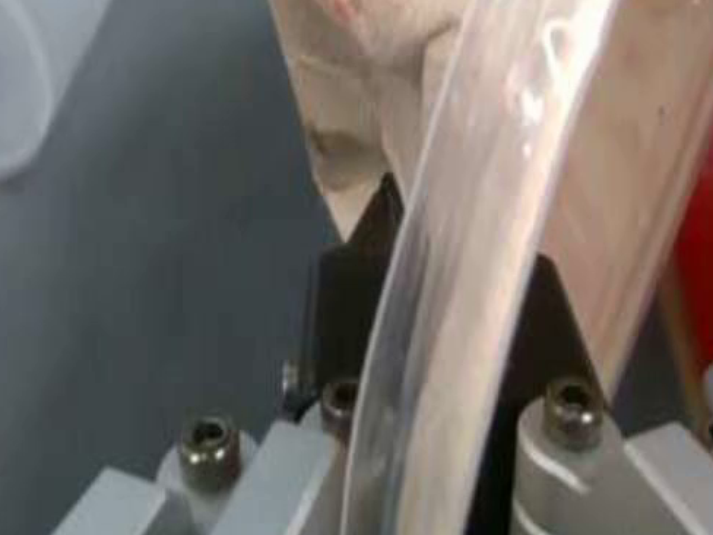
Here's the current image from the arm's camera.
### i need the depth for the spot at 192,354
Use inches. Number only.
7.1

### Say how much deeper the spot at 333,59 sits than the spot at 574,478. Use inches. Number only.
2.0

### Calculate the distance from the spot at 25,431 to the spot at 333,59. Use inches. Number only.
3.5

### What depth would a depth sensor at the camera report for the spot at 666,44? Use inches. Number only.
6.0

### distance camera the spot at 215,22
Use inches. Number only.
10.0

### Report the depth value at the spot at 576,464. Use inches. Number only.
3.5

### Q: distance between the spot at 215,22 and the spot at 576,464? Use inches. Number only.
7.9

